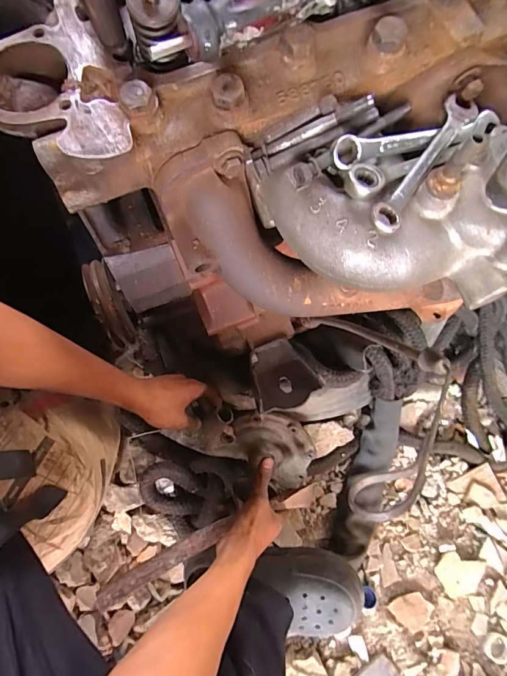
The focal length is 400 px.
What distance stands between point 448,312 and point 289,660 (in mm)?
597

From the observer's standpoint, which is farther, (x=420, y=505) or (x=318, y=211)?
(x=420, y=505)

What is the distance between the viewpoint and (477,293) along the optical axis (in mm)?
257

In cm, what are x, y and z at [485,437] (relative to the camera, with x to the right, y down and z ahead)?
(42.0, 18.1, 72.7)

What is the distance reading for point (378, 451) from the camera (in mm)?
674

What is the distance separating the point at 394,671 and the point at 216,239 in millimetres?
740

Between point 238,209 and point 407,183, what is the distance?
0.111m

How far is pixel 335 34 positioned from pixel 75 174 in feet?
0.640

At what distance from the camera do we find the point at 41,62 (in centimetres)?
27.2

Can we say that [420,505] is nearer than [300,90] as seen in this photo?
No

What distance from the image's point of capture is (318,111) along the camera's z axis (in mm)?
260

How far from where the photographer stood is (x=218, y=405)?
1.981 feet

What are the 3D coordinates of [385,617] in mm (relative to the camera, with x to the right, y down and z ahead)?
(216, 456, 657)

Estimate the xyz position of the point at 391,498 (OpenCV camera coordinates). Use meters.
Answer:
(0.246, 0.285, 0.715)

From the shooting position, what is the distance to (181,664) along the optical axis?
11.91 inches

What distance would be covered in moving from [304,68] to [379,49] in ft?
0.154

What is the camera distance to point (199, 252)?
29.2cm

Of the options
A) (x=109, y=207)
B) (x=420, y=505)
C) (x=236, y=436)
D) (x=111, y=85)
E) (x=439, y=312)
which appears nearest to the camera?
(x=111, y=85)

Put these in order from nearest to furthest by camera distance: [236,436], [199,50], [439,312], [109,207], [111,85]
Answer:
1. [199,50]
2. [111,85]
3. [109,207]
4. [439,312]
5. [236,436]

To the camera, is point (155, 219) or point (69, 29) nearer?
point (69, 29)

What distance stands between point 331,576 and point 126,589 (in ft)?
0.929

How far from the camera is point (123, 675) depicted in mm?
291

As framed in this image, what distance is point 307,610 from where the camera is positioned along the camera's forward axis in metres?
0.566
